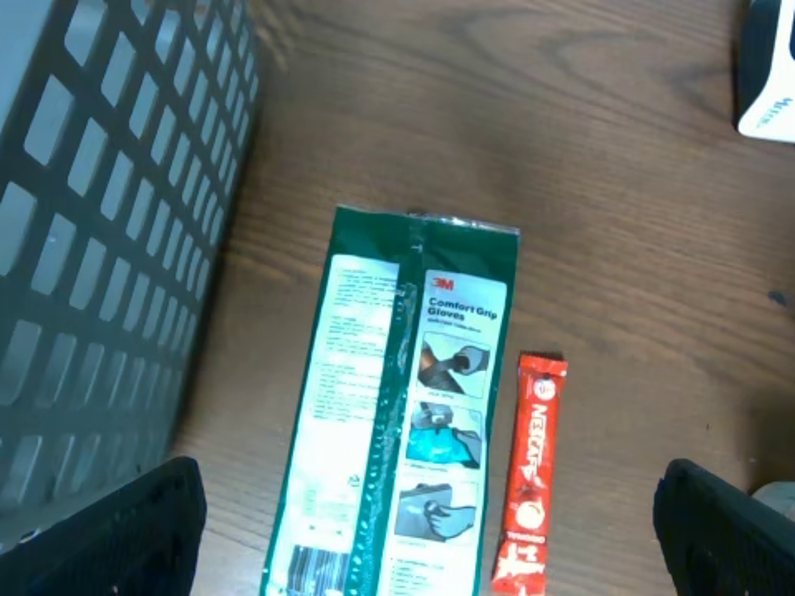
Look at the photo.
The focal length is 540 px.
The long green glove package near (380,519) is on the left or the right of the end effector?
Left!
If the end effector wanted to touch the small orange-edged packet near (530,571), how should it shift along each of its own axes? Report lengths in metres. Roughly is fine.
Looks like 0.07 metres right, 0.24 metres down and 0.16 metres forward.
Depth to the long green glove package near (380,519), please. Report lengths in metres. Roughly is fine.
0.34 metres, roughly.
I'm the arm. In my wrist camera, how far is the long green glove package near (380,519) above or below where I'm pointing? Report lengths in metres. Roughly is fine.
0.20 metres down.
